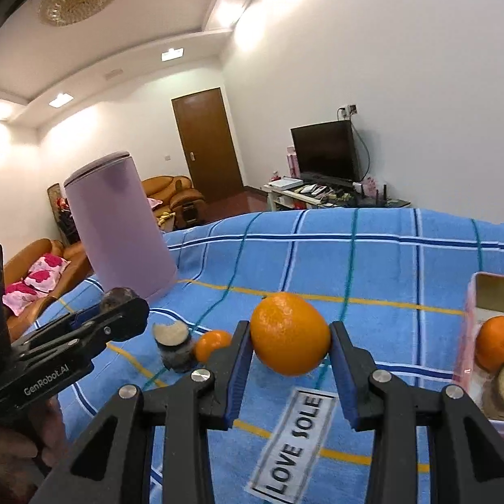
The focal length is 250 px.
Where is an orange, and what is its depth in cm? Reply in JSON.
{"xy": [291, 335], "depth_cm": 10.1}
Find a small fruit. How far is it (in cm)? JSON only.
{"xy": [212, 340], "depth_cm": 20.9}
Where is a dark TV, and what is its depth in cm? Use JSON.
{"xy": [327, 157], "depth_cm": 175.6}
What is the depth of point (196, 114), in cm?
353.0
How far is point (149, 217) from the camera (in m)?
0.33
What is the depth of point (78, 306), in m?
0.33
